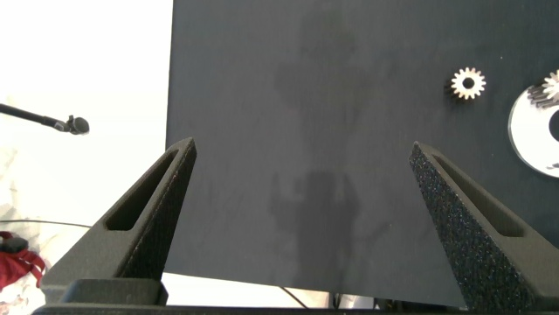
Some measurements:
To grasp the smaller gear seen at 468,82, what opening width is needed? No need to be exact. about 4 centimeters
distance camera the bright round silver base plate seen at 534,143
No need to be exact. about 38 centimeters
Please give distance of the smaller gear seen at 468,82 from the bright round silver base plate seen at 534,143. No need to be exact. about 12 centimeters
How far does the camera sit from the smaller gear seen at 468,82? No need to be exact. about 38 centimeters
